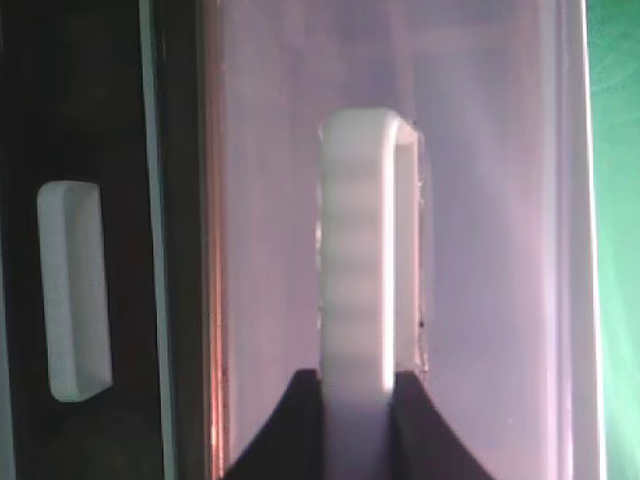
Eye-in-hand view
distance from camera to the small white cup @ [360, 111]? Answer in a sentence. There isn't a small white cup in this view.
